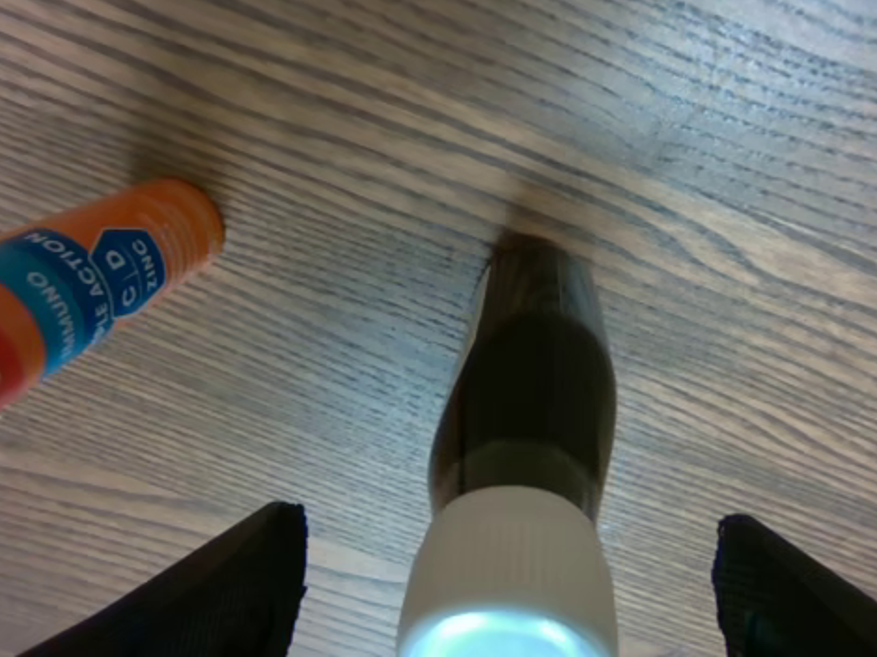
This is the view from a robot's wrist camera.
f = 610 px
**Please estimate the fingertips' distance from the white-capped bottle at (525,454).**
approx. 0.6 inches

